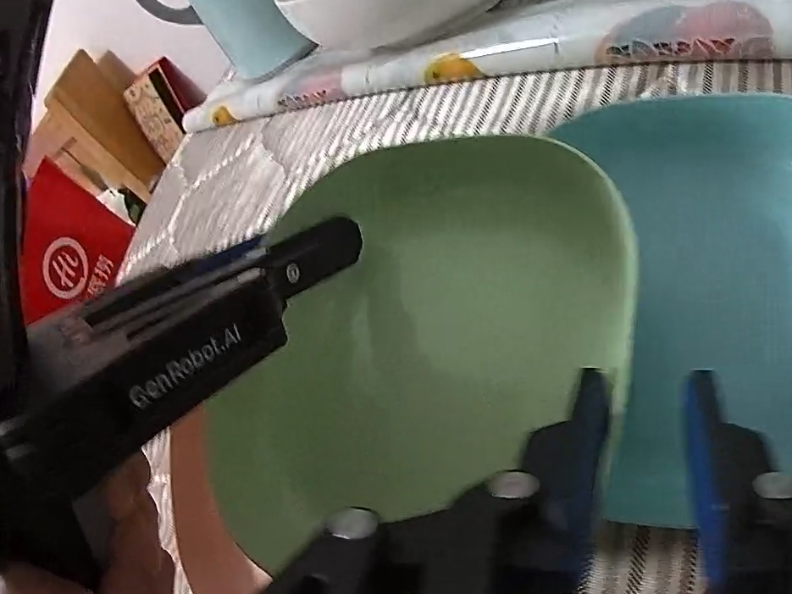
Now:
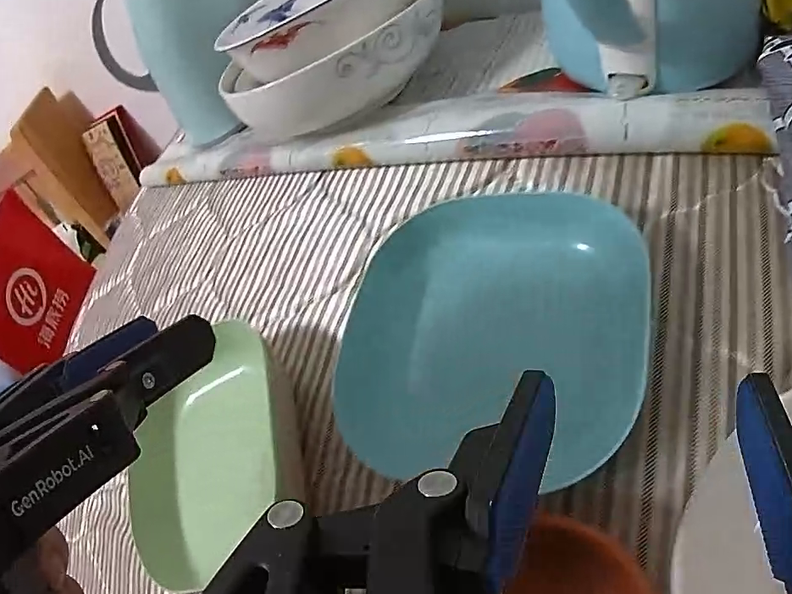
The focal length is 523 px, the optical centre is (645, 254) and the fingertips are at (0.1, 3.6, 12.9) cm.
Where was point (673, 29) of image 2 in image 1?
out of view
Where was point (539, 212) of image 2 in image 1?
[739, 121]
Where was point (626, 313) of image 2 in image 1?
out of view
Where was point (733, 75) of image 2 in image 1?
out of view
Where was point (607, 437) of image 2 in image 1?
out of view
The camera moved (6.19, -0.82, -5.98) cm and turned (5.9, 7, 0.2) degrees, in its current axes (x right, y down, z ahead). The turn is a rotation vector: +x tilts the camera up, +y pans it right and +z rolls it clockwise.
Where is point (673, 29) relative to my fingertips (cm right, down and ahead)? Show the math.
In image 1: out of view, so can't triangulate
Depth by eye ≈ 27.3 cm
Right of the camera ≈ 1.6 cm
Down from the camera ≈ -12.6 cm
From the fingertips = (right, down, depth) − fingertips = (1.6, -12.6, 27.3) − (0.1, 3.6, 12.9) = (1.5, -16.2, 14.4) cm
If I closed now, would that point be between the fingertips? no
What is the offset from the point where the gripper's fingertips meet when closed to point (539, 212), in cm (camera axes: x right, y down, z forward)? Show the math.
In image 1: (739, 121)
Lens distortion: small
With the camera's turn undone = (739, 121) rotated by (-5.9, -7, -0.2) degrees = (673, 178)
Disparity in x = 673 − 539 = 134 px
Pixels from centre = 673 − 645 = 28 px
Depth = (focal length × move right − pixels from centre × move ahead) / disparity = (523 × 6.19 − 28 × (-5.98)) / 134 = (3237.37 − (-167.44)) / 134 = 3404.81 / 134 = 25.4 cm
Right of the camera = (x − centre x) × depth / focal length = (539 − 645) × 25.4 / 523 = -5.1 cm
Down from the camera = (y − centre y) × depth / focal length = (212 − 254) × 25.4 / 523 = -2.0 cm
From the fingertips = (right, down, depth) − fingertips = (-5.1, -2.0, 25.4) − (0.1, 3.6, 12.9) = (-5.2, -5.6, 12.5) cm
If I closed now, would that point be between the fingertips? no
